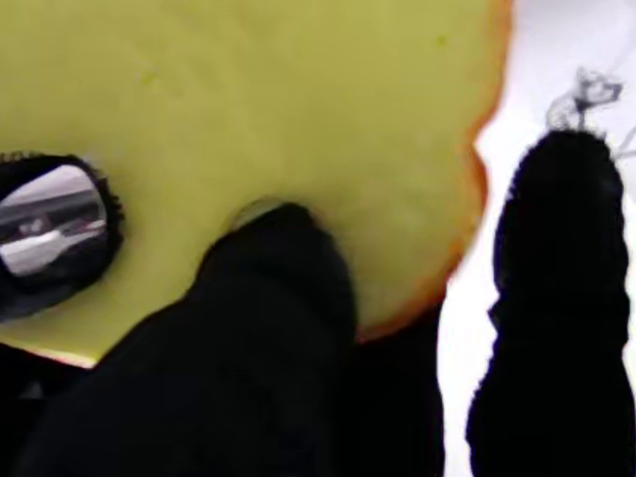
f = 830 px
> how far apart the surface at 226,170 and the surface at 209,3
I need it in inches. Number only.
0.9
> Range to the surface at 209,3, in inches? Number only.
4.6
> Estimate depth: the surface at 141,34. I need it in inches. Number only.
4.7
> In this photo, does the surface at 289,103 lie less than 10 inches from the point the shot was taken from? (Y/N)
Y.
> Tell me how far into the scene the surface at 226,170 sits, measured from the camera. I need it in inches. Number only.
4.8
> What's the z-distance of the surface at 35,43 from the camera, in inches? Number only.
4.9
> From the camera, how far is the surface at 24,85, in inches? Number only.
5.0
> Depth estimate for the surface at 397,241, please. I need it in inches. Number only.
4.8
